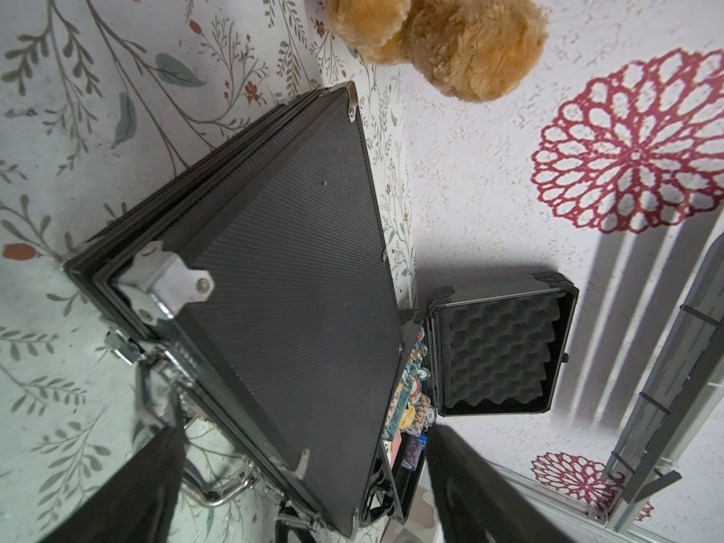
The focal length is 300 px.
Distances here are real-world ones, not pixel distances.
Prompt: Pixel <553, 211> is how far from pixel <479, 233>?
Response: It's about 10.3 cm.

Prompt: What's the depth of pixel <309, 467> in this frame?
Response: The depth is 19.8 cm.

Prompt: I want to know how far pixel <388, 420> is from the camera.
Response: It's about 42.2 cm away.

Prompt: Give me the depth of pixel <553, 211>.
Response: Looks like 49.6 cm.

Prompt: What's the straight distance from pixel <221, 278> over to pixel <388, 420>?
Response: About 36.7 cm.

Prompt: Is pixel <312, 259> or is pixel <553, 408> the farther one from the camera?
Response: Farther: pixel <553, 408>

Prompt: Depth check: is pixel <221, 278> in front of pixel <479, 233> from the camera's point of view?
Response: yep

